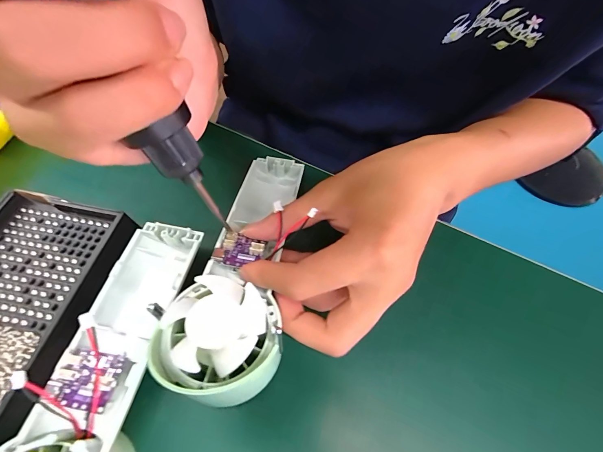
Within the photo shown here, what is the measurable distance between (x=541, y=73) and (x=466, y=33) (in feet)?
0.21

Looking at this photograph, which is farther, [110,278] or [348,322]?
[110,278]

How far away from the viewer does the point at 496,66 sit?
0.24 meters

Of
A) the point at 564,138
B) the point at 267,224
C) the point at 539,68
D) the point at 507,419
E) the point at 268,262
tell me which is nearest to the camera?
the point at 268,262

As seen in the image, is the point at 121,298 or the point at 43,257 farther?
the point at 43,257

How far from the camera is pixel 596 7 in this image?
184 mm

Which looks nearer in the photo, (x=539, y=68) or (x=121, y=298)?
(x=121, y=298)

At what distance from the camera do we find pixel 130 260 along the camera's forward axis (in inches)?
7.56

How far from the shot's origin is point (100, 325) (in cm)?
17.2

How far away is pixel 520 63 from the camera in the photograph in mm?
229

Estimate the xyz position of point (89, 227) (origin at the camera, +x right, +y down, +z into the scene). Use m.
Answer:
(-0.150, 0.001, 0.217)

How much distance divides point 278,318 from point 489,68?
0.27 meters

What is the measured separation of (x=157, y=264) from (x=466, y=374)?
21.93 inches

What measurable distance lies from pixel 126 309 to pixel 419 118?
30.0 centimetres

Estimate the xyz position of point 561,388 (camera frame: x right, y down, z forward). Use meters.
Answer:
(0.311, 0.194, 0.349)

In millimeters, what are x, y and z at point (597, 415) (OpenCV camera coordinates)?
(295, 189, 290)

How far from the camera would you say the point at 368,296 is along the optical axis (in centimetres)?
15.4

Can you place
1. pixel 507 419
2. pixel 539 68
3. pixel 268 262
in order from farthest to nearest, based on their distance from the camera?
pixel 507 419, pixel 539 68, pixel 268 262

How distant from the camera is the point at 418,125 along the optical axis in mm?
303

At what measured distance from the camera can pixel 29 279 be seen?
198mm

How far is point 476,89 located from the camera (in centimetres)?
25.9

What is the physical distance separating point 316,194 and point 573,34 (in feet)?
0.69

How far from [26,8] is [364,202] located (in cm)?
14.0
